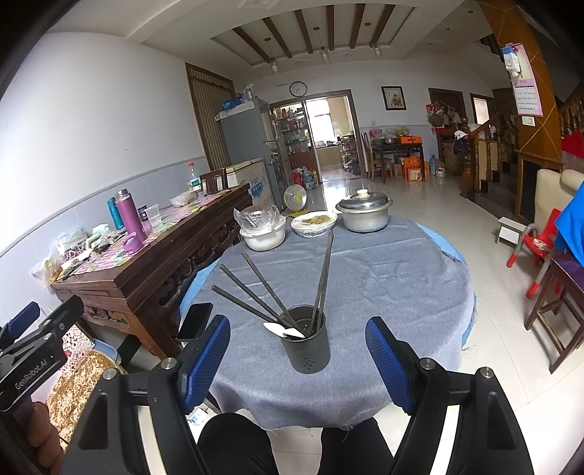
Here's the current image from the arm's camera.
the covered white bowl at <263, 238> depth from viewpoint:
80 centimeters
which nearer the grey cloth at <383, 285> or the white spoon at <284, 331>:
the white spoon
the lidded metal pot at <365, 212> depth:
73 centimeters
